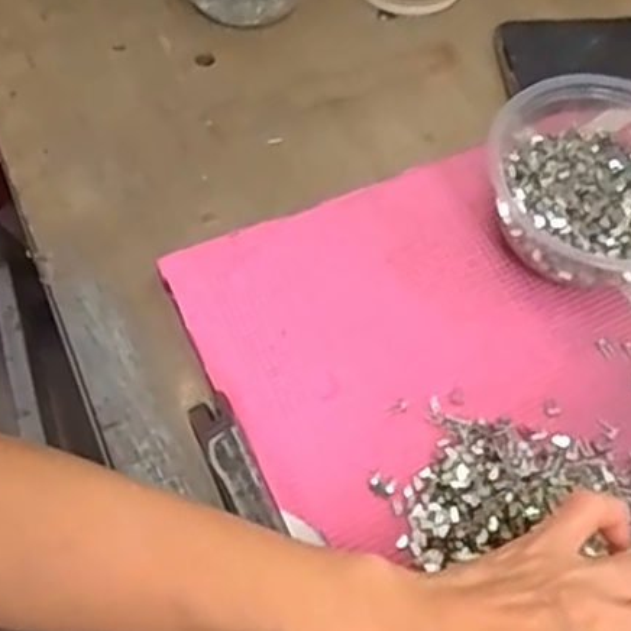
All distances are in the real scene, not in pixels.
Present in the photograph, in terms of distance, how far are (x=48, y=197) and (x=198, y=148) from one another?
0.093m

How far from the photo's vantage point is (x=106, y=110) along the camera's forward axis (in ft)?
1.690

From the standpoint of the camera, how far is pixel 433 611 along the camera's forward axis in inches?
13.39

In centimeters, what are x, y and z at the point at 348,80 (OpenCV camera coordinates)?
(2.0, -14.8, 54.5)

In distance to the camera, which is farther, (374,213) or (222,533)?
(374,213)

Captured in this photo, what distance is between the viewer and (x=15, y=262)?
106.0cm

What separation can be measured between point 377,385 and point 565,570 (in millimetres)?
129

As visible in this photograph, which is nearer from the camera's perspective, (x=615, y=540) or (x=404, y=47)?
(x=615, y=540)

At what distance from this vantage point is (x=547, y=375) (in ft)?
1.492

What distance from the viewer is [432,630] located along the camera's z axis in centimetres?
33.5

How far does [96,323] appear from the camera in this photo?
0.459 meters

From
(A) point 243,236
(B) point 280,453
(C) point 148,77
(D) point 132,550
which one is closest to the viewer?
(D) point 132,550

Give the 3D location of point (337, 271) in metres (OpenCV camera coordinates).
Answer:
(0.012, -0.024, 0.471)

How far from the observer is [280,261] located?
47.2 centimetres

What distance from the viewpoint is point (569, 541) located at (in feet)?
1.194

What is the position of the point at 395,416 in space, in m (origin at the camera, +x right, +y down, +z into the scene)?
(0.038, 0.048, 0.438)

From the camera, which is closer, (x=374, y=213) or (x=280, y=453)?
(x=280, y=453)

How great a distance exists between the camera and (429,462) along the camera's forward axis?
1.403 feet

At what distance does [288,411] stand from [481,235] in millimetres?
147

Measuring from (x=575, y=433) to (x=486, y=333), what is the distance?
6.3cm

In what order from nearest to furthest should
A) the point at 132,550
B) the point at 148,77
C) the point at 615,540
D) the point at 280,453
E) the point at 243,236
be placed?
1. the point at 132,550
2. the point at 615,540
3. the point at 280,453
4. the point at 243,236
5. the point at 148,77

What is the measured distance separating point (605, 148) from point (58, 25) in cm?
34.2

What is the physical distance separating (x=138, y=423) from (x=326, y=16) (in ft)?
0.971
